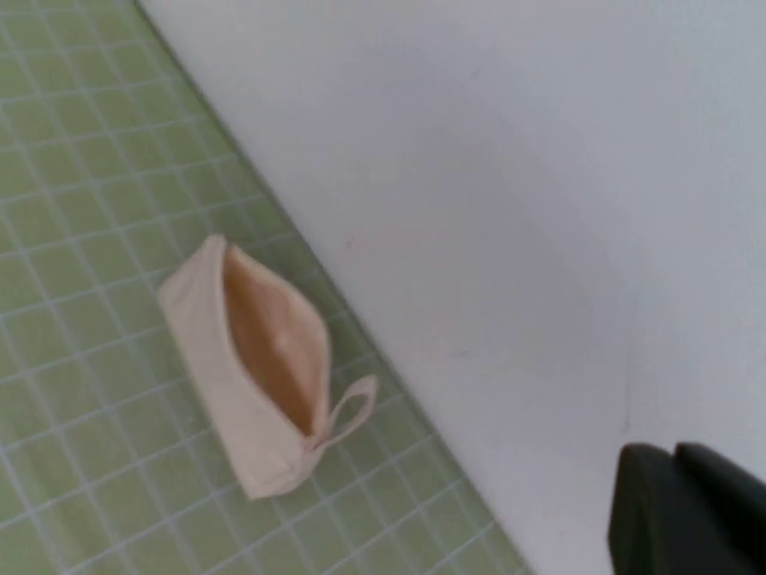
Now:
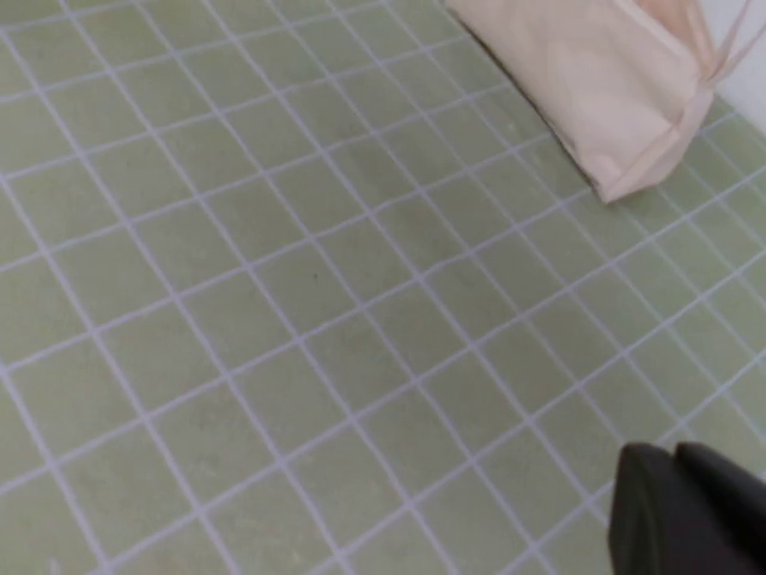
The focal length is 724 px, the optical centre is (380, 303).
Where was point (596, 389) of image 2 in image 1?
out of view
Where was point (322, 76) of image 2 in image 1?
[25, 369]
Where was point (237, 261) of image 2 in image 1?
out of view
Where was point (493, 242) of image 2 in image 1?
[140, 536]
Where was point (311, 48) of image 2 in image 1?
[22, 339]
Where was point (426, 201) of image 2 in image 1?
[88, 498]
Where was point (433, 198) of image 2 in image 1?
[96, 494]
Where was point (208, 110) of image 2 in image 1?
out of view
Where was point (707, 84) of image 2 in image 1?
[314, 449]
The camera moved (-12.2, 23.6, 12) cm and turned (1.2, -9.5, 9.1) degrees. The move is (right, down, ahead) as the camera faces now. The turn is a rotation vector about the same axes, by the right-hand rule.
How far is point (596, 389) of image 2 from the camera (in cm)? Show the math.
In image 1: out of view, so can't triangulate
Estimated depth ~ 39.7 cm
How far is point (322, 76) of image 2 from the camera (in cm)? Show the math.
In image 1: (25, 369)
Lens distortion: small
Corrected for the turn = (25, 369) rotated by (-1.2, 9.5, -9.1) degrees = (177, 423)
Parallax in y = 423 - 76 = 347 px
Pixels from centre = 423 - 303 = 120 px
Depth = (focal length * move down - pixels from centre * move ahead) / parallax = (724 * 23.6 - 120 * 12) / 347 = (17086.4 - 1440) / 347 = 15646.4 / 347 = 45.1 cm
